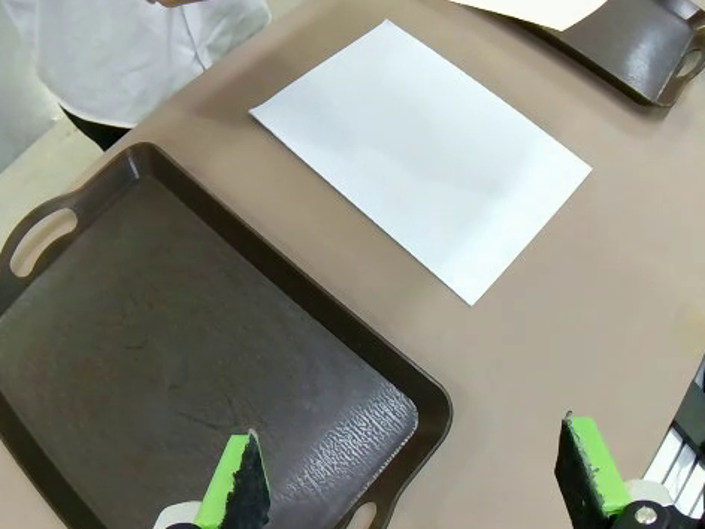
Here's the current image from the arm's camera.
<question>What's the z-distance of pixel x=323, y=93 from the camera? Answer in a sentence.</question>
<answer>Relative to the camera, pixel x=323, y=93 sits at a depth of 55.2 cm.</answer>
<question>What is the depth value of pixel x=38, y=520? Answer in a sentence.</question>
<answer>From the lens, pixel x=38, y=520 is about 37.0 cm away.</answer>
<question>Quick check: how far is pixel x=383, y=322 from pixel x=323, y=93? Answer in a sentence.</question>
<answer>The vector from pixel x=383, y=322 to pixel x=323, y=93 has a length of 25.6 cm.</answer>
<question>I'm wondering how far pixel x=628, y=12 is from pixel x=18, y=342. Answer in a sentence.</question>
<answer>Measured in 3D, the distance from pixel x=18, y=342 to pixel x=628, y=12 is 84.2 cm.</answer>
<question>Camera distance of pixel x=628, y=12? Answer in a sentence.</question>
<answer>Pixel x=628, y=12 has a depth from the camera of 63.7 cm.</answer>
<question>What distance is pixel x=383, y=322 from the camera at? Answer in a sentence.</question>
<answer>The range from the camera to pixel x=383, y=322 is 45.3 cm.</answer>
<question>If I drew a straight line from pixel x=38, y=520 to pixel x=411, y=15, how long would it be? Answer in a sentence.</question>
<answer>The estimated distance from pixel x=411, y=15 to pixel x=38, y=520 is 66.6 cm.</answer>
